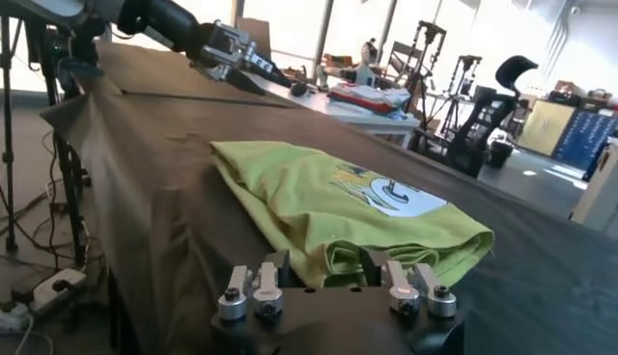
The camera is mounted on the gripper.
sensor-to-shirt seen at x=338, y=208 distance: 0.296 metres
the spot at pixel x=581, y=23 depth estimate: 5.837 metres
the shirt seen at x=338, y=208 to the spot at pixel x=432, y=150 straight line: 1.991 metres
